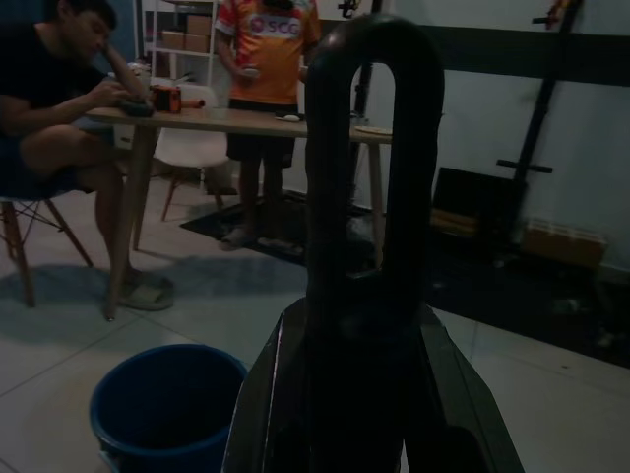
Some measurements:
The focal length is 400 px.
Q: For the point at [111, 330] and the point at [248, 394], whose distance to the camera is larger?
A: The point at [111, 330]
Q: what is distance between the point at [111, 330] and the point at [18, 236]
Roughly is fine.
A: Around 0.46 m
Q: What's nearer the camera in this picture, the point at [18, 236] or the point at [345, 179]?
A: The point at [345, 179]
Q: closer one? the point at [396, 175] / the point at [101, 313]
A: The point at [396, 175]
